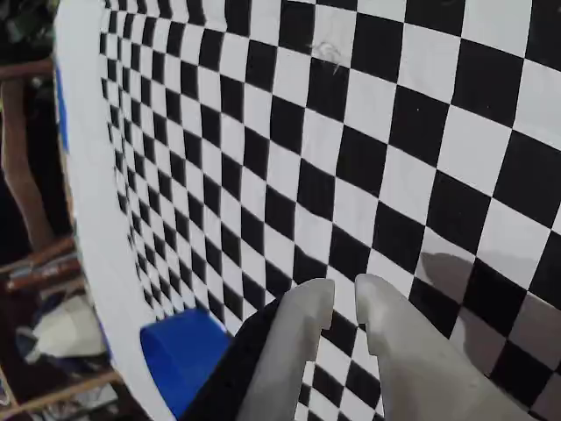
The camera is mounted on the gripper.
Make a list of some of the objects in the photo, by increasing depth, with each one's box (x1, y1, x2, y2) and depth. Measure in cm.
blue plastic cup: [140, 310, 230, 418], 27.6 cm
wooden chair: [0, 58, 54, 252], 69.7 cm

